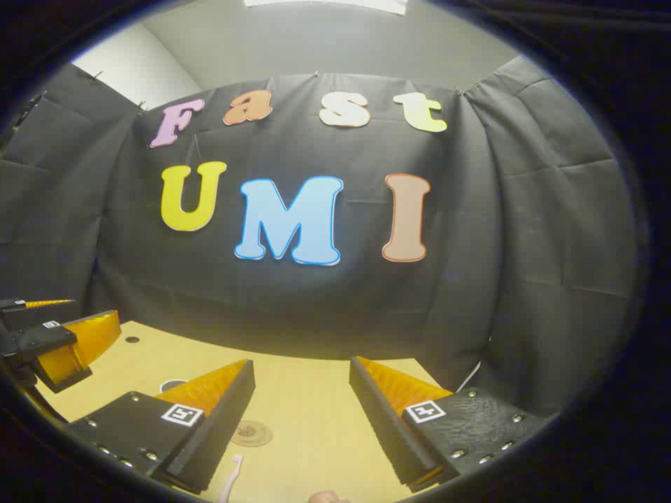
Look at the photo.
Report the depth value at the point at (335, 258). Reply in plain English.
Maybe 674 mm.
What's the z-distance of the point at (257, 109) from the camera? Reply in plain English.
Its depth is about 723 mm.
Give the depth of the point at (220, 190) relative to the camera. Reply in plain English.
Looks like 717 mm.
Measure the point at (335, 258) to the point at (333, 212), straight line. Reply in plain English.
Estimated: 159 mm.
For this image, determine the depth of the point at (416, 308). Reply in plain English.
It's 671 mm away.
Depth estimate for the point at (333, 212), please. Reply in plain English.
Depth: 680 mm.
